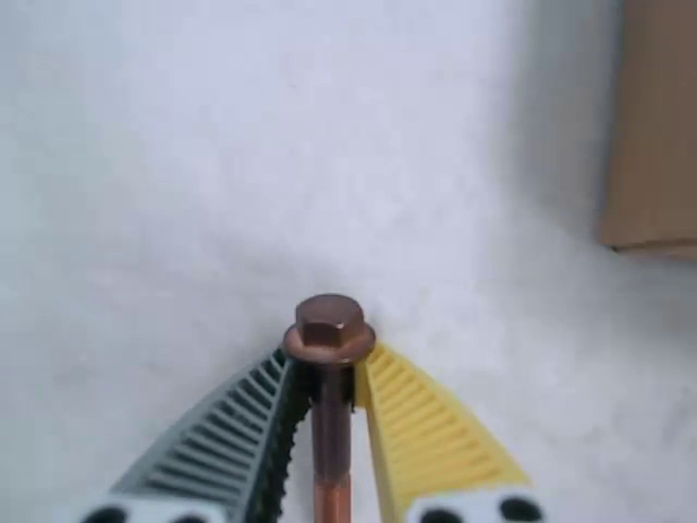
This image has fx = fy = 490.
the depth at the copper bolt located at (329, 328)? Round it. 0.11 m.
the depth at point (326, 96)? Round it. 0.15 m.
the depth at point (54, 405)? Round it. 0.15 m.
the depth at point (45, 403)? Round it. 0.15 m.
the depth at point (612, 485)? Round it. 0.14 m.
the depth at point (197, 415)? Round it. 0.10 m.
Range to point (218, 45)? Round it. 0.15 m.
